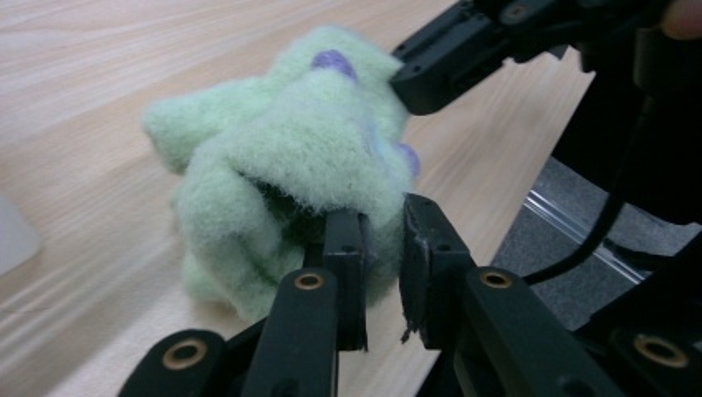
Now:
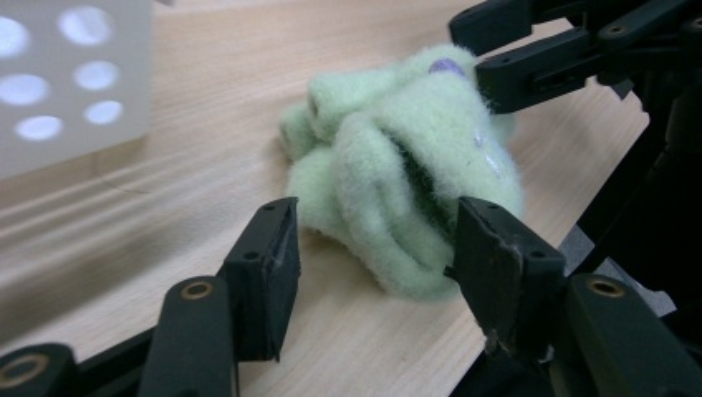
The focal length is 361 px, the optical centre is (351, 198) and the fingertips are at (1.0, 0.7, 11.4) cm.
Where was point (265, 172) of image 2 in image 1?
[172, 252]
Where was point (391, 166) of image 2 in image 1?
[248, 213]
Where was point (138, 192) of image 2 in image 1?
[39, 310]
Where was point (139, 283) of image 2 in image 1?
out of view
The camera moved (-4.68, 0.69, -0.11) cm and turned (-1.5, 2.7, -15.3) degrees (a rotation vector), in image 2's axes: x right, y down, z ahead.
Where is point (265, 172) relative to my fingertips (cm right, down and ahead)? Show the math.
In image 1: (172, 252)
Lens distortion: small
Corrected for the turn = (172, 252) rotated by (1.5, -2.7, 15.3) degrees = (144, 191)
Shift in x = 144 - 265 = -121 px
Pixels from centre = 144 - 351 = -207 px
Depth = (focal length · move right - pixels from centre · move ahead) / shift = (361 · (-4.68) - (-207) · (-0.11)) / (-121) = (-1689.48 - 22.77) / (-121) = -1712.25 / (-121) = 14.2 cm
Right of the camera = (x - centre x) · depth / focal length = (265 - 351) · 14.2 / 361 = -3.4 cm
Down from the camera = (y - centre y) · depth / focal length = (172 - 198) · 14.2 / 361 = -1.0 cm
Offset = (right, down, depth) - fingertips = (-3.4, -1.0, 14.2) - (1.0, 0.7, 11.4) = (-4.4, -1.7, 2.8) cm
If I closed now, would that point be between the fingertips? no
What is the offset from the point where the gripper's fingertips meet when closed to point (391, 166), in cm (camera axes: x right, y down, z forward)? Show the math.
In image 1: (248, 213)
Lens distortion: small
Corrected for the turn = (248, 213) rotated by (1.5, -2.7, 15.3) degrees = (230, 173)
Shift in x = 230 - 391 = -161 px
Pixels from centre = 230 - 351 = -121 px
Depth = (focal length · move right - pixels from centre · move ahead) / shift = (361 · (-4.68) - (-121) · (-0.11)) / (-161) = (-1689.48 - 13.31) / (-161) = -1702.79 / (-161) = 10.6 cm
Right of the camera = (x - centre x) · depth / focal length = (391 - 351) · 10.6 / 361 = 1.2 cm
Down from the camera = (y - centre y) · depth / focal length = (166 - 198) · 10.6 / 361 = -0.9 cm
Offset = (right, down, depth) - fingertips = (1.2, -0.9, 10.6) - (1.0, 0.7, 11.4) = (0.2, -1.6, -0.8) cm
If I closed now, would that point be between the fingertips? no
